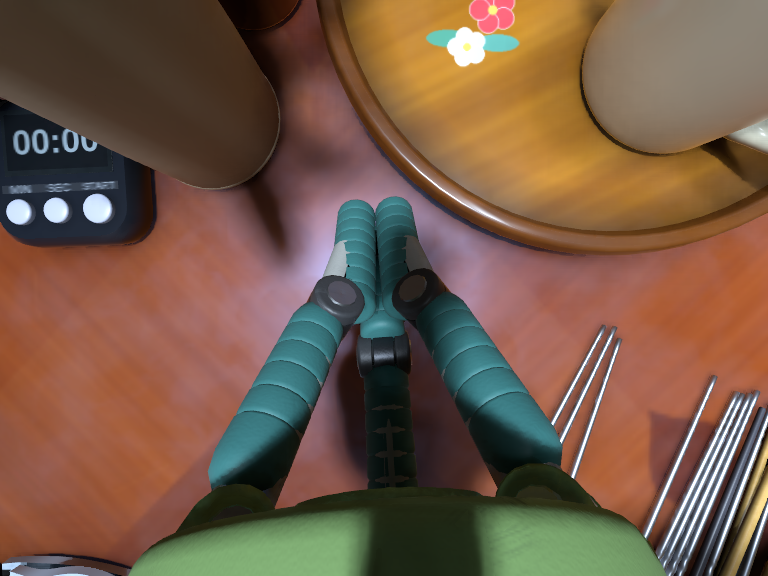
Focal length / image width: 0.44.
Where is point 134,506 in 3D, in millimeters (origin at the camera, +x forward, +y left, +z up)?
(199, 140, -122)

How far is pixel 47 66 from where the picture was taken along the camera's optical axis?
0.083 m

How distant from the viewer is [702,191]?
0.554ft

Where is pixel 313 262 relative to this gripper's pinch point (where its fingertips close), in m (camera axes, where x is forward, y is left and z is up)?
(0.064, 0.036, -0.004)

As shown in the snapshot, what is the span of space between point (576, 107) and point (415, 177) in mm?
83

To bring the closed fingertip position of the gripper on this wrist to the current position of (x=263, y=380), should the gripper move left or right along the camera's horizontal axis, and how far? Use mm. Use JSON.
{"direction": "left", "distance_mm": 22}

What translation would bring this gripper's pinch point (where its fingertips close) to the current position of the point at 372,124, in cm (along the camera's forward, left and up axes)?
(3.7, 0.3, 5.8)

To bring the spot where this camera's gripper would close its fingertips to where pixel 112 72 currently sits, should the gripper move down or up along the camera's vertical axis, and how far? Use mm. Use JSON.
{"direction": "up", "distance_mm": 38}

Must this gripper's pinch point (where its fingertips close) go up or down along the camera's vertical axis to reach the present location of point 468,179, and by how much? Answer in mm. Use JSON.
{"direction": "up", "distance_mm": 34}

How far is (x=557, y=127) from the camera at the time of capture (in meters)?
0.169

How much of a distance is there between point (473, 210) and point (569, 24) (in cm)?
9.9

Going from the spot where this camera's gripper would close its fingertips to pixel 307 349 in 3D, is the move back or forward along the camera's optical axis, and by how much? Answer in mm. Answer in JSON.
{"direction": "back", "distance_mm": 51}

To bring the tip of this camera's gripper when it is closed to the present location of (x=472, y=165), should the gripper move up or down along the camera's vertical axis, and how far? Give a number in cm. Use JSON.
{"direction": "up", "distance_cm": 4.0}

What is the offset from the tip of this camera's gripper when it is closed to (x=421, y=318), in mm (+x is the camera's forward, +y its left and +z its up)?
(-42, -12, -26)

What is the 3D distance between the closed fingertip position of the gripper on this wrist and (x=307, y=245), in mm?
75

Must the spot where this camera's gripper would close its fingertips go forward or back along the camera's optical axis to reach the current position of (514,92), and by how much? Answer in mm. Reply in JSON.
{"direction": "forward", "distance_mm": 39}

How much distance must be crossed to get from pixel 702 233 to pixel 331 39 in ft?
0.635

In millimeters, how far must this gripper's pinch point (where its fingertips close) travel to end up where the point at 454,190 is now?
58

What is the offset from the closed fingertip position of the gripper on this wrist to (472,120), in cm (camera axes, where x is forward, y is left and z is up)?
(4.0, -4.5, 6.1)

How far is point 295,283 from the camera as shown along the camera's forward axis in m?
0.194
